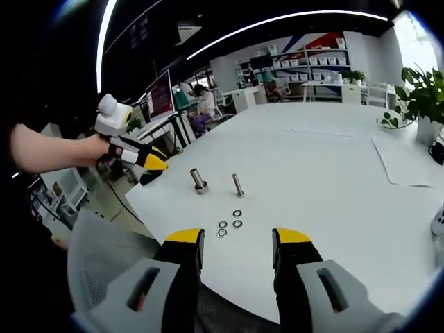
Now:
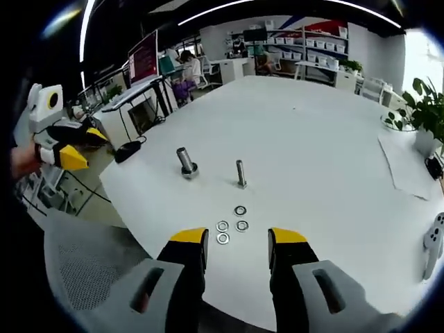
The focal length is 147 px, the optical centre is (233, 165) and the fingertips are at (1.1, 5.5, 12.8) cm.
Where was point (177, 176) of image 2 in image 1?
[191, 192]
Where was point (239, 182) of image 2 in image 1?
[238, 192]
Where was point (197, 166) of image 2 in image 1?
[206, 183]
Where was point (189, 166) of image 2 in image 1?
[200, 183]
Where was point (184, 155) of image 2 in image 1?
[196, 174]
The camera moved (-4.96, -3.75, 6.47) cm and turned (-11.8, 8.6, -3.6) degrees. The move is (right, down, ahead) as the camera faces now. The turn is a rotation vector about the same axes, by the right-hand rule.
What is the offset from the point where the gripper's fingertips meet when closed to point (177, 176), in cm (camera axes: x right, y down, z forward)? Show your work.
In image 1: (191, 192)
Lens distortion: small
With the camera's turn undone = (191, 192) rotated by (11.8, -8.6, 3.6) degrees = (166, 159)
Shift in y = 159 - 176 = -17 px
Pixels from centre = 159 - 165 = -6 px
Depth = (focal length * move down - pixels from centre * move ahead) / shift = (147 * (-3.75) - (-6) * 6.47) / (-17) = (-551.25 - (-38.82)) / (-17) = -512.43 / (-17) = 30.1 cm
Right of the camera ≈ -12.1 cm
Down from the camera ≈ 2.4 cm
From the fingertips = (right, down, depth) - fingertips = (-12.1, 2.4, 30.1) - (1.1, 5.5, 12.8) = (-13.2, -3.1, 17.3) cm
Would closing now pinch that exact spot? no
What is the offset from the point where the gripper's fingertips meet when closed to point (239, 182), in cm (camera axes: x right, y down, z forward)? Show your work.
In image 1: (238, 192)
Lens distortion: small
With the camera's turn undone = (238, 192) rotated by (11.8, -8.6, 3.6) degrees = (215, 161)
Shift in x = 215 - 239 = -24 px
Pixels from centre = 215 - 233 = -18 px
Depth = (focal length * move right - pixels from centre * move ahead) / shift = (147 * (-4.96) - (-18) * 6.47) / (-24) = (-729.12 - (-116.46)) / (-24) = -612.66 / (-24) = 25.5 cm
Right of the camera ≈ 1.2 cm
Down from the camera ≈ 2.9 cm
From the fingertips = (right, down, depth) - fingertips = (1.2, 2.9, 25.5) - (1.1, 5.5, 12.8) = (0.1, -2.6, 12.7) cm
Would closing now pinch that exact spot? no
